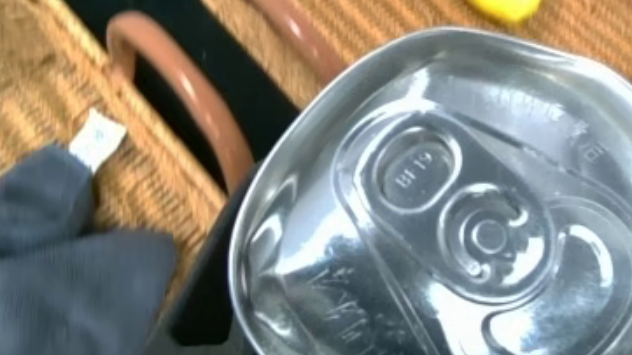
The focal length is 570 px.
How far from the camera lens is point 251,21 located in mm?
377

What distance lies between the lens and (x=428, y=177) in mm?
80

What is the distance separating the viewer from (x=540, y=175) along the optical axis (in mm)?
78

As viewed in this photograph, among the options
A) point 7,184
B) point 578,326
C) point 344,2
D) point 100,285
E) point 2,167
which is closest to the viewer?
point 578,326

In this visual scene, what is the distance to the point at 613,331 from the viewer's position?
0.229 ft

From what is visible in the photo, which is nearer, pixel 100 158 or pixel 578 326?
pixel 578 326

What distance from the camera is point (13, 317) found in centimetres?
27.0

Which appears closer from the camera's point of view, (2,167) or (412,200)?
(412,200)

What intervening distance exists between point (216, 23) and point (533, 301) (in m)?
0.370

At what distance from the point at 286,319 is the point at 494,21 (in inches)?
14.78

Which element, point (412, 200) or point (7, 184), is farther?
point (7, 184)

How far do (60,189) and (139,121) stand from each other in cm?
6.3

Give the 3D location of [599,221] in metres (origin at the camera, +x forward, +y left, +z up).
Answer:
(0.074, -0.040, -0.006)

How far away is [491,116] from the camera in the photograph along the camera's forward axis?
8.2cm

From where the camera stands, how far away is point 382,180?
0.080m

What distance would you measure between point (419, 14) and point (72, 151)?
250 mm

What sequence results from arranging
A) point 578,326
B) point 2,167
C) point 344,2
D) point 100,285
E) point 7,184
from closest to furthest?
point 578,326 → point 100,285 → point 7,184 → point 2,167 → point 344,2

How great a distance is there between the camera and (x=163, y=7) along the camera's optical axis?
0.413m

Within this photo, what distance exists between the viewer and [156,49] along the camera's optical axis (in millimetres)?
246

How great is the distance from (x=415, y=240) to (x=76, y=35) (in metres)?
0.293

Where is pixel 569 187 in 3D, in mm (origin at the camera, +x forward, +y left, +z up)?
(77, -36, -1)

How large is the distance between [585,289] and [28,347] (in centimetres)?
26.3

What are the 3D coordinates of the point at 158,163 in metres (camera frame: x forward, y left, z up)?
(0.346, 0.091, 0.008)
